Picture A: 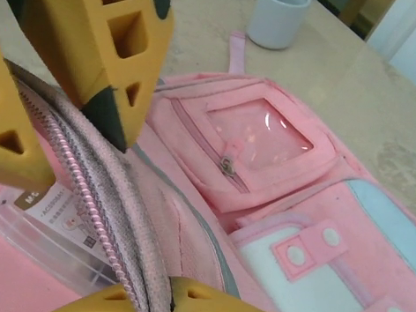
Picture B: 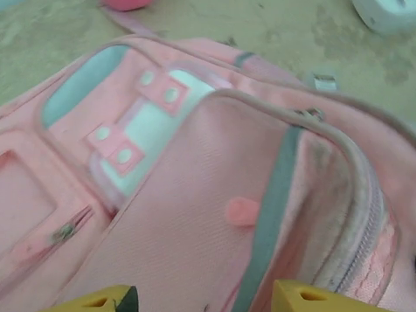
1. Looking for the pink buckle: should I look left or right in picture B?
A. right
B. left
B
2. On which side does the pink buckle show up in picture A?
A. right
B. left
A
